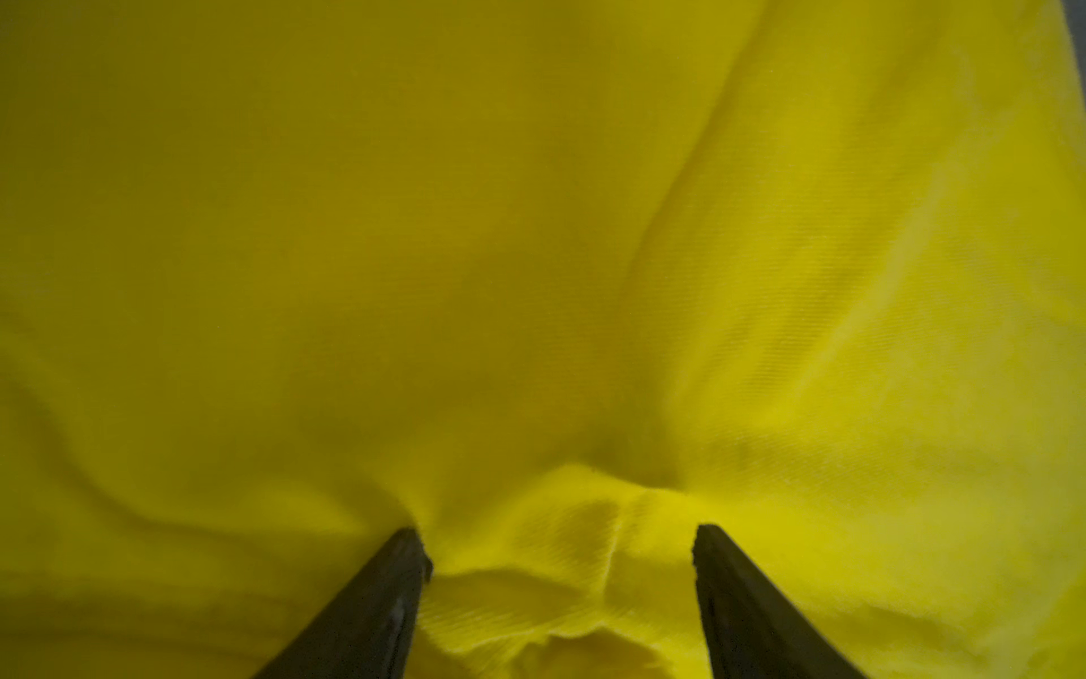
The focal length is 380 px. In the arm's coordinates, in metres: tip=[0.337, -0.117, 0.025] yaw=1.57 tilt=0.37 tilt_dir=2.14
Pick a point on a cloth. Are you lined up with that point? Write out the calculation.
Cloth: at (548, 281)
Spot straight below the gripper: (540, 532)
Error right in the picture ~ 0.003 m
Error up in the picture ~ 0.062 m
Picture right, in the arm's axes = (cos(yaw), sin(yaw)) = (cos(1.57), sin(1.57)) = (0.001, 1.000)
Picture up, in the arm's axes = (-sin(yaw), cos(yaw)) = (-1.000, 0.001)
Move = error right * picture right + error up * picture up = 0.003 * (0.001, 1.000) + 0.062 * (-1.000, 0.001) = (-0.062, 0.003) m
Target = tip + move = (0.337, -0.117) + (-0.062, 0.003) = (0.275, -0.114) m
Length of the move = sqrt((-0.062)**2 + 0.003**2) = 0.062 m
Lined up (within 0.02 m)? 0.062 >= 0.02, so no
